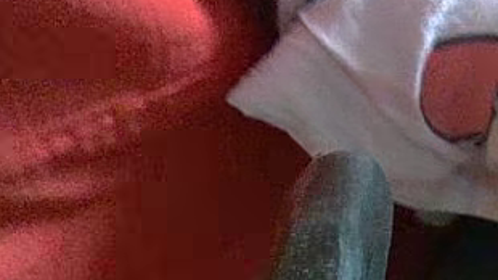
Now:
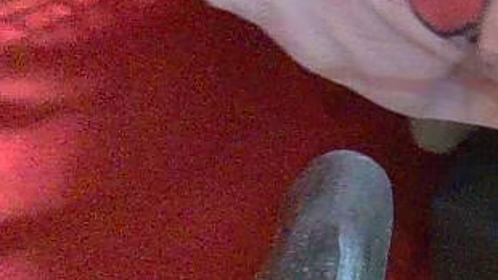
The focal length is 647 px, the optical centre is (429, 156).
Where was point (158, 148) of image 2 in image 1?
[180, 237]
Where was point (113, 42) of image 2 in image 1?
[150, 146]
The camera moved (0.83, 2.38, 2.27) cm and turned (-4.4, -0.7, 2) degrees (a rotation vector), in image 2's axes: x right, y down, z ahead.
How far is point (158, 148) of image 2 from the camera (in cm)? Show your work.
Same point in image 1: (180, 237)
Lens distortion: small
Without the rotation = (180, 237) rotated by (4.4, 0.7, -2) degrees = (193, 195)
Shift in y = 195 - 148 = 47 px
Pixels from centre = 195 - 156 = 39 px
Depth = (focal length × move down - pixels from centre × move ahead) / shift = (647 × 2.38 - 39 × 2.27) / 47 = (1539.86 - 88.53) / 47 = 1451.33 / 47 = 30.9 cm
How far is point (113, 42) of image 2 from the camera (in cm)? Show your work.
Same point in image 1: (150, 146)
Lens distortion: small
Without the rotation = (150, 146) rotated by (4.4, 0.7, -2) degrees = (157, 106)
Shift in y = 106 - 42 = 64 px
Pixels from centre = 106 - 156 = -50 px
Depth = (focal length × move down - pixels from centre × move ahead) / shift = (647 × 2.38 - (-50) × 2.27) / 64 = (1539.86 - (-113.5)) / 64 = 1653.36 / 64 = 25.8 cm
